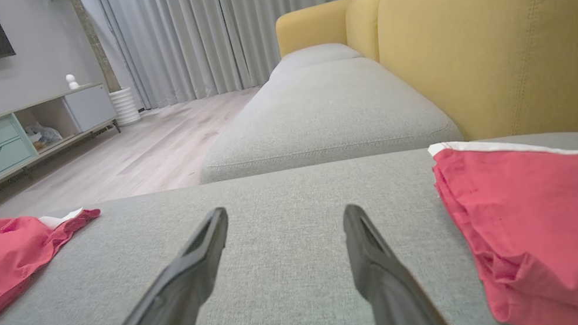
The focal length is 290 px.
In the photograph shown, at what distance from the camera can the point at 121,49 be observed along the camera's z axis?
140.78 inches

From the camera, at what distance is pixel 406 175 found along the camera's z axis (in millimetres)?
322

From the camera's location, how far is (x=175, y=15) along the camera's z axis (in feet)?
11.222

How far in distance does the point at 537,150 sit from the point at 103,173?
2098 millimetres

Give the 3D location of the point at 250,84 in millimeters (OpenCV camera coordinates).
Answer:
(-479, -951, 3676)

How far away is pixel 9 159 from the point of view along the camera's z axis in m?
1.788

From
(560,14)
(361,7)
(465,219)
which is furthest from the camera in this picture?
(361,7)

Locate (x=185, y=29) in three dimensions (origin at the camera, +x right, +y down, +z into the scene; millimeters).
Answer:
(-1202, -1532, 3473)

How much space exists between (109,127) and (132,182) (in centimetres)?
190.9

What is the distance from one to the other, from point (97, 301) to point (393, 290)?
0.260 m

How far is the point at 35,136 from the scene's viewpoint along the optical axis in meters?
2.133

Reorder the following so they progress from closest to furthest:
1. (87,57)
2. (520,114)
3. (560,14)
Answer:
(560,14) < (520,114) < (87,57)

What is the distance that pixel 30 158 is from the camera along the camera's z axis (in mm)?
1914

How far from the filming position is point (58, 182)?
182.8 centimetres

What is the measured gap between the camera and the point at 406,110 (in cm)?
61.9

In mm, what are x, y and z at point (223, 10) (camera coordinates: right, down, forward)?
(-727, -1689, 3376)

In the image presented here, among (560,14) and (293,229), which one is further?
(560,14)

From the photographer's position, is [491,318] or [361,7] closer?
[491,318]

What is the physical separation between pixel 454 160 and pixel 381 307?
197 mm

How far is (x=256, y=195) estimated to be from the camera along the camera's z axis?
0.346 metres

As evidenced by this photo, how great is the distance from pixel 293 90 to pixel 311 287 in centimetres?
83.3

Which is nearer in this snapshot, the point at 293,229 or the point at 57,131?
the point at 293,229

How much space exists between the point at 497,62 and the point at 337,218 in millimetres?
453
